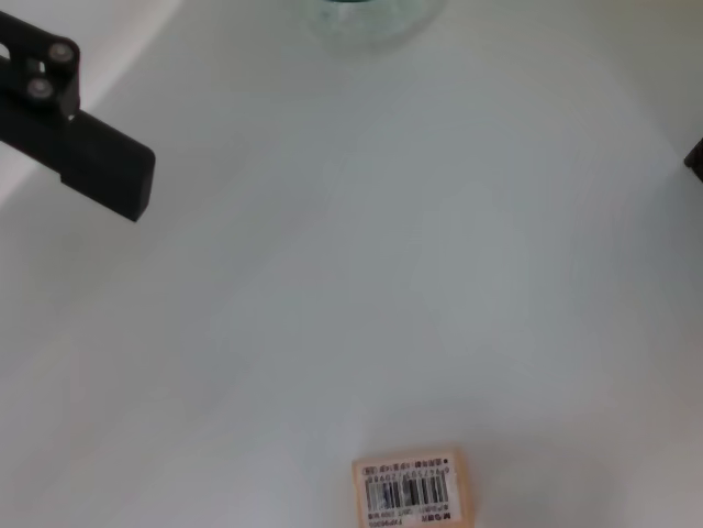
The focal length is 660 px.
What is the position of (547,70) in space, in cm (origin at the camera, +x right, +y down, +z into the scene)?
(6.2, -6.4, 22.2)

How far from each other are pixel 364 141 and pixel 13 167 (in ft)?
0.41

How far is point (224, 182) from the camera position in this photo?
225 millimetres

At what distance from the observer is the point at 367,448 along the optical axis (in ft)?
0.65

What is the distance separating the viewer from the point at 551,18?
0.744 feet

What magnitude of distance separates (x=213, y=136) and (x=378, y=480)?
126mm

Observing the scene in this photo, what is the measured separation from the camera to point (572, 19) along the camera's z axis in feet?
0.74

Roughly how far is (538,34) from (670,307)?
0.326 feet

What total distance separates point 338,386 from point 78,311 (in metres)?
0.09

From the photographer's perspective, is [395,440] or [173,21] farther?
[173,21]

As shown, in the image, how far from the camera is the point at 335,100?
0.748 feet

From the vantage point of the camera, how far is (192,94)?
0.23 m

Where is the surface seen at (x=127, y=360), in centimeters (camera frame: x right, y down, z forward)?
(-7.3, 3.0, 21.3)

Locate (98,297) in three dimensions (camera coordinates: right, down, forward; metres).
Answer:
(-0.085, 0.010, 0.219)

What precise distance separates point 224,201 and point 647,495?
156 mm

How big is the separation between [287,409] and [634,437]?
0.10 meters

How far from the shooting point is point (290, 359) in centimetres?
20.7

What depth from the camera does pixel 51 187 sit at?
0.760 ft

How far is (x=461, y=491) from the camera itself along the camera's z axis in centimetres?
18.0
